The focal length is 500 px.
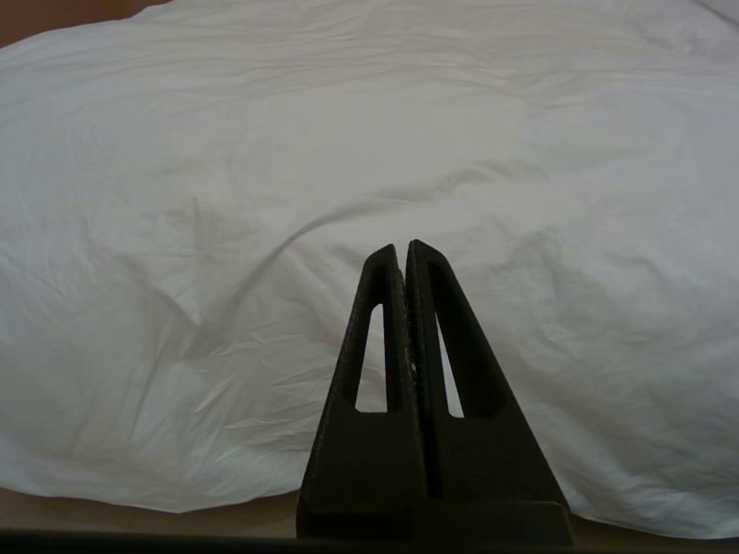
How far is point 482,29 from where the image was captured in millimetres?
891

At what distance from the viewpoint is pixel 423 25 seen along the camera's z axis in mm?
909

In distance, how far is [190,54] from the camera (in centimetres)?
62.8

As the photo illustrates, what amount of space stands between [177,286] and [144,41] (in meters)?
0.423

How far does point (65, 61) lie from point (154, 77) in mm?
127

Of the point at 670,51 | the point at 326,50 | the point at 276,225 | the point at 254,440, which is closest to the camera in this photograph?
the point at 276,225

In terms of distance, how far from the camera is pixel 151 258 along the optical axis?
1.409ft

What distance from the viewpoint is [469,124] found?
1.566 ft

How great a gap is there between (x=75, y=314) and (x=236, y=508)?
28.8 cm

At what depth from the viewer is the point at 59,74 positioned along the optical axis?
0.544 metres

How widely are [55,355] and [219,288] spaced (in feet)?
0.561

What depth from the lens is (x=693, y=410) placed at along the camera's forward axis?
0.457 meters

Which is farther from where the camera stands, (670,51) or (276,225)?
(670,51)

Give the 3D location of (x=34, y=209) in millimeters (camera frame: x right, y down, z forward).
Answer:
(-307, -62, 452)

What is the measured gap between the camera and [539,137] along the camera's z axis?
477 mm

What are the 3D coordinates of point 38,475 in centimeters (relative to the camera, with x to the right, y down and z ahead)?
(-36.9, 22.1, 54.6)

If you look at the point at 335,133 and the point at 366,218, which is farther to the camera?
the point at 335,133

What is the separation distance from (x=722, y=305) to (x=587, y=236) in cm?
12.5

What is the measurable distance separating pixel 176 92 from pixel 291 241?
229mm

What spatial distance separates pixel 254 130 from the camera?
46.7 cm

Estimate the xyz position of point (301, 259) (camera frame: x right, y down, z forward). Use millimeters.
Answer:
(-57, -15, 419)

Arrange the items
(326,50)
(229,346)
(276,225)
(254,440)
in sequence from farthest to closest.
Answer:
(326,50) > (254,440) > (229,346) > (276,225)

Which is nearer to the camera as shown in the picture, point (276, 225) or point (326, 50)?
point (276, 225)
